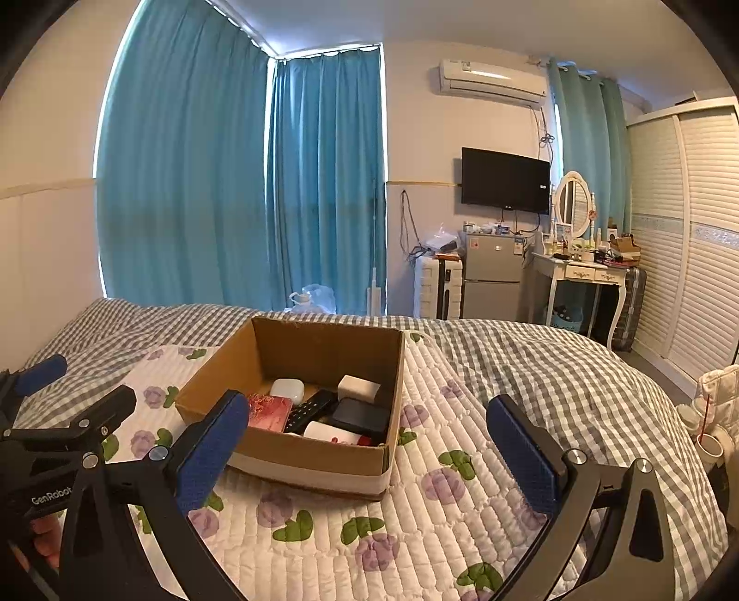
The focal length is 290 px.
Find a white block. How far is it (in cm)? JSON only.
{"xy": [358, 389], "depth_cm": 33.6}
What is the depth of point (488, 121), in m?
1.666
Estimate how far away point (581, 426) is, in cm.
22.9
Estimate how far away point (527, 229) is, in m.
1.856
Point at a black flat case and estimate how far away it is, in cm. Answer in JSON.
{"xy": [360, 415], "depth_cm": 31.3}
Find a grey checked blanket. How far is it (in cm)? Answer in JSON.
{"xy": [531, 370], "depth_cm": 36.7}
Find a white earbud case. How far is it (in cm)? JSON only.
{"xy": [287, 389], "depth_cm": 37.0}
